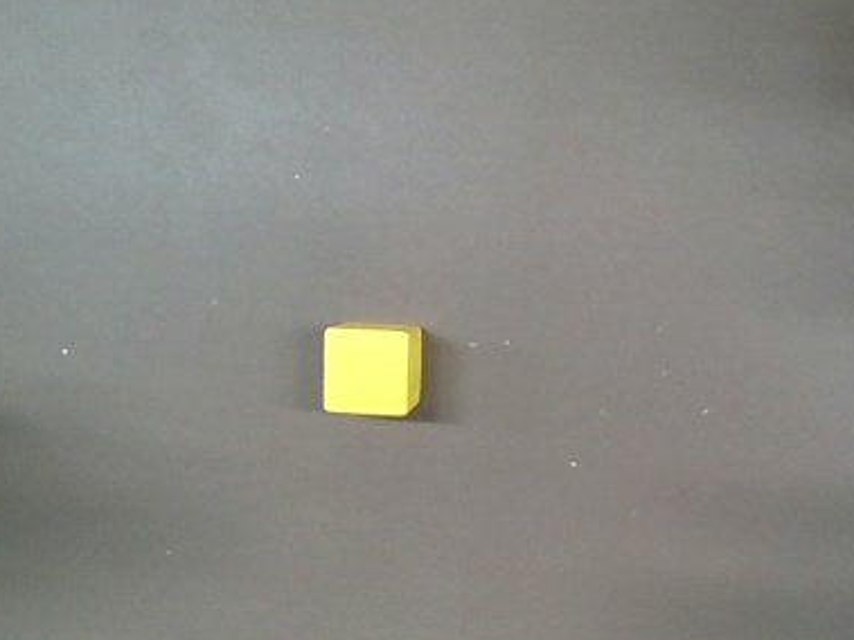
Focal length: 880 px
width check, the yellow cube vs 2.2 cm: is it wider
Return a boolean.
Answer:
True
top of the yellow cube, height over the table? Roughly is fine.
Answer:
Approximately 6 cm.
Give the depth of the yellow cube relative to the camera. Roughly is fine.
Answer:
Approximately 50 cm.
